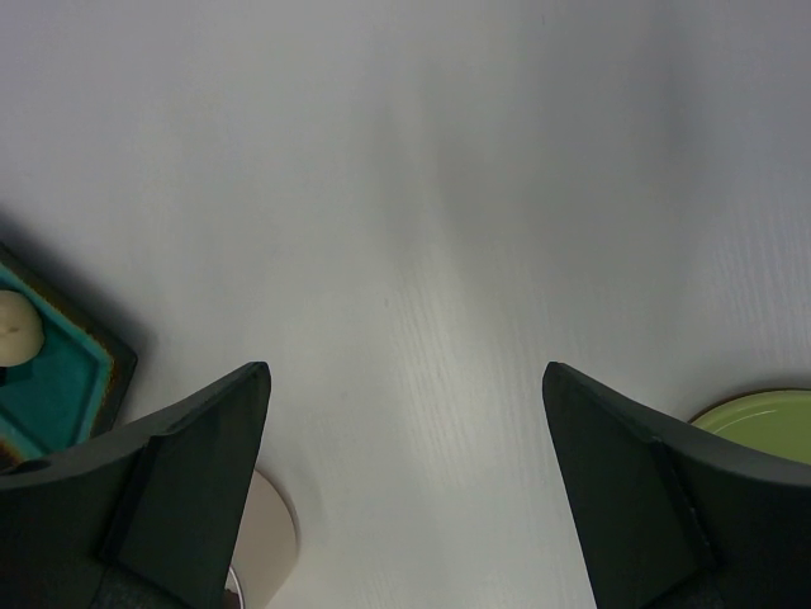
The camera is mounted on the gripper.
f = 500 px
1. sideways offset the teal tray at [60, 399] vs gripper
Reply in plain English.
The off-center distance of the teal tray at [60, 399] from the gripper centerline is 0.282 metres to the left.
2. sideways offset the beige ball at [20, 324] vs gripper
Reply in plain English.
The off-center distance of the beige ball at [20, 324] from the gripper centerline is 0.290 metres to the left.
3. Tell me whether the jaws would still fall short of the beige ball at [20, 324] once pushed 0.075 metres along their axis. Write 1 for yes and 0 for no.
1
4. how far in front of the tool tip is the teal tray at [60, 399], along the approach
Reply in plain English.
The axial distance from the jaws to the teal tray at [60, 399] is 0.121 metres.
